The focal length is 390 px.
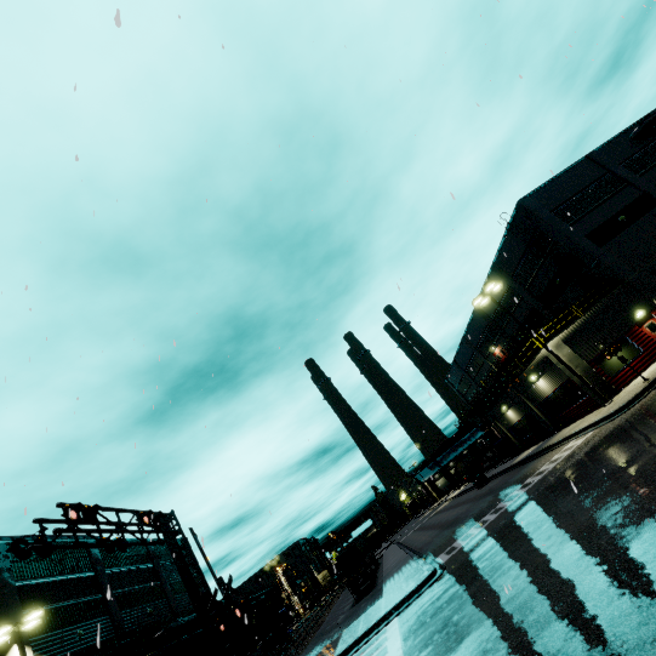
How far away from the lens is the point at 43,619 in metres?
22.5

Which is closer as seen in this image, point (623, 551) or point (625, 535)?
point (623, 551)

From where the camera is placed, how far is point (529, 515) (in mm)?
13371

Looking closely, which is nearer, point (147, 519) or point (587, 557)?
point (587, 557)

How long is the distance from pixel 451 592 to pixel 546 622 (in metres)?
6.89

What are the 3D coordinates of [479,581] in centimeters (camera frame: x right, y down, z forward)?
(441, 736, 1077)

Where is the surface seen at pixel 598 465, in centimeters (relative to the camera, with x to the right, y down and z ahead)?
(921, 468, 1261)

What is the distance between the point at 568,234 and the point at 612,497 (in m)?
25.5

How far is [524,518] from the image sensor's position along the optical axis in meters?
13.6

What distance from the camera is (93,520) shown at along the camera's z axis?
42.0ft

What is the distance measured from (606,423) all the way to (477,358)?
34.7 metres

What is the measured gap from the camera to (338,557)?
141ft

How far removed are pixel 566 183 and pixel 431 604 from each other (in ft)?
107

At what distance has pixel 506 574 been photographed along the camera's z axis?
31.6ft

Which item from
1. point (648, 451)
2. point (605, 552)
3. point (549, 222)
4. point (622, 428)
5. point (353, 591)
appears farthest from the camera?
point (353, 591)

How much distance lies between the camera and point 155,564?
3539 cm

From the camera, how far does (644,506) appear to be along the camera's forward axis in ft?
23.7

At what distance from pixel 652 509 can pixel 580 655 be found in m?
3.58

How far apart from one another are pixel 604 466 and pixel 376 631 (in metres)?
10.5

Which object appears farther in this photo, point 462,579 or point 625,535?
point 462,579

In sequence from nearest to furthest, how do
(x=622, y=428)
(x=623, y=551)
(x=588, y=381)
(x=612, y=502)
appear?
(x=623, y=551), (x=612, y=502), (x=622, y=428), (x=588, y=381)

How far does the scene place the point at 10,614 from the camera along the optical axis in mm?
20765

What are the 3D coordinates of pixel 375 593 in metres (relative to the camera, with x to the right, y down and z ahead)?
(3.56, 19.71, 27.83)
